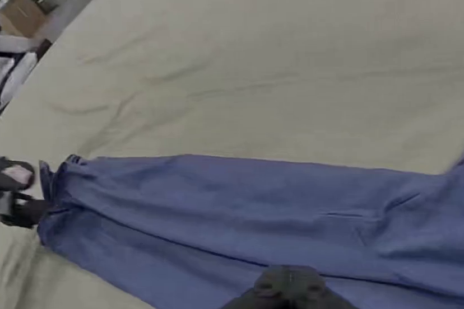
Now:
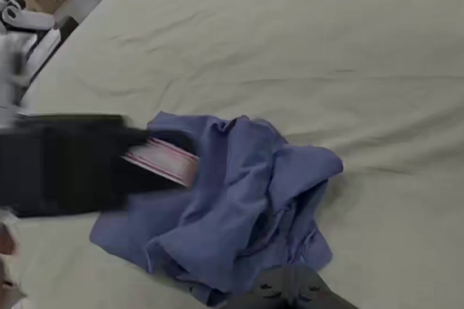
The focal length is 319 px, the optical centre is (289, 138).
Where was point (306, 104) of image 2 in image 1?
[253, 110]
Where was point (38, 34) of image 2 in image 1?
[15, 58]
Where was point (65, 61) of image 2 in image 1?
[37, 83]
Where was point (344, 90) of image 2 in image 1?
[290, 92]
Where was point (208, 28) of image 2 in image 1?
[166, 42]
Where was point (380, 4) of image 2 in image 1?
[329, 4]
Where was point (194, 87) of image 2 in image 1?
[150, 100]
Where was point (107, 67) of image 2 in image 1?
[73, 87]
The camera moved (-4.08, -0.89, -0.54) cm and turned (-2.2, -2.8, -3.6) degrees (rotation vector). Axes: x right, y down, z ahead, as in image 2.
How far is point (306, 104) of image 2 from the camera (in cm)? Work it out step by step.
Match in image 1: (253, 110)
Lens distortion: small
Without the rotation = (253, 110) rotated by (2.2, 2.8, 3.6) degrees = (271, 96)
Disparity in x = 271 - 306 = -35 px
Pixels from centre = 271 - 289 = -18 px
Depth = (focal length × move right - pixels from centre × move ahead) / disparity = (319 × (-4.08) - (-18) × (-0.54)) / (-35) = (-1301.52 - 9.72) / (-35) = -1311.24 / (-35) = 37.5 cm
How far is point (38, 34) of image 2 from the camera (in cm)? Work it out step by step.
Match in image 1: (15, 58)
Lens distortion: too large to triangulate
Estimated depth ≈ 204.0 cm
